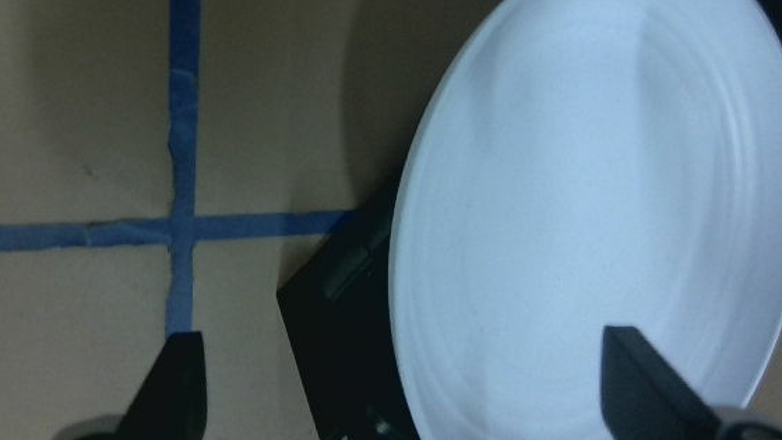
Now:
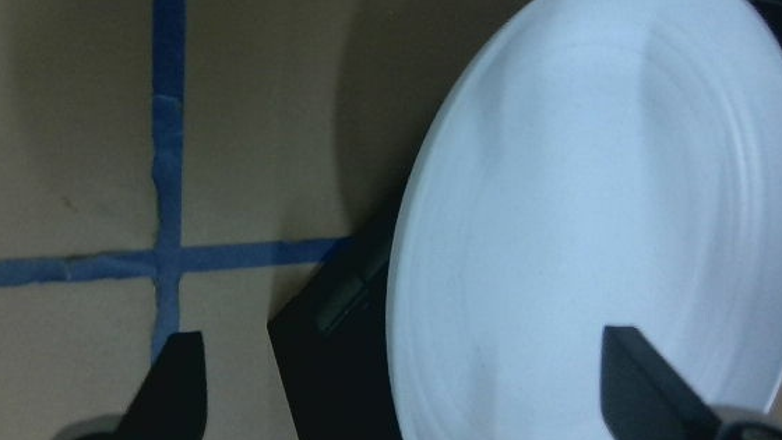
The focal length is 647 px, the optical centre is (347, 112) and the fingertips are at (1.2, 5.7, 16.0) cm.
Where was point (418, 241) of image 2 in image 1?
[419, 210]
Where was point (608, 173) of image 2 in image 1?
[604, 150]
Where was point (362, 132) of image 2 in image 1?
[367, 108]
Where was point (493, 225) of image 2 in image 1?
[492, 197]
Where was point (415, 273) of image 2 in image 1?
[416, 235]
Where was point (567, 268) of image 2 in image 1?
[563, 242]
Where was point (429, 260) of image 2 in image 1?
[429, 226]
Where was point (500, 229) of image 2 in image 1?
[498, 201]
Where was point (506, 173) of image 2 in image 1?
[504, 147]
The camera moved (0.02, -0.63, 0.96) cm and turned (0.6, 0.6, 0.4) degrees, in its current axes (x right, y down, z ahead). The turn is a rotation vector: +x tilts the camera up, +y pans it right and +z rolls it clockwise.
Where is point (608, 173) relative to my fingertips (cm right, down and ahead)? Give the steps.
Same point in image 1: (604, 150)
Lens distortion: small
With the camera's turn undone = (604, 150) rotated by (-0.6, -0.6, -0.4) degrees = (597, 155)
Shift in y = 155 - 173 = -18 px
Pixels from centre = 155 - 112 = 43 px
Depth = (focal length * move down - pixels from centre * move ahead) / shift = (647 * (-0.63) - 43 * 0.96) / (-18) = (-407.61 - 41.28) / (-18) = -448.89 / (-18) = 24.9 cm
Right of the camera = (x - centre x) * depth / focal length = (608 - 347) * 24.9 / 647 = 10.0 cm
Down from the camera = (y - centre y) * depth / focal length = (173 - 112) * 24.9 / 647 = 2.3 cm
Offset = (right, down, depth) - fingertips = (10.0, 2.3, 24.9) - (1.2, 5.7, 16.0) = (8.8, -3.4, 8.9) cm
Between the fingers? no
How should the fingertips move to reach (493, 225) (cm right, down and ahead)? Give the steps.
Same point in image 1: (492, 197)
Lens distortion: small
With the camera's turn undone = (492, 197) rotated by (-0.6, -0.6, -0.4) degrees = (486, 203)
Shift in y = 203 - 225 = -22 px
Pixels from centre = 203 - 112 = 91 px
Depth = (focal length * move down - pixels from centre * move ahead) / shift = (647 * (-0.63) - 91 * 0.96) / (-22) = (-407.61 - 87.36) / (-22) = -494.97 / (-22) = 22.5 cm
Right of the camera = (x - centre x) * depth / focal length = (493 - 347) * 22.5 / 647 = 5.1 cm
Down from the camera = (y - centre y) * depth / focal length = (225 - 112) * 22.5 / 647 = 3.9 cm
Offset = (right, down, depth) - fingertips = (5.1, 3.9, 22.5) - (1.2, 5.7, 16.0) = (3.9, -1.8, 6.5) cm
Between the fingers? no
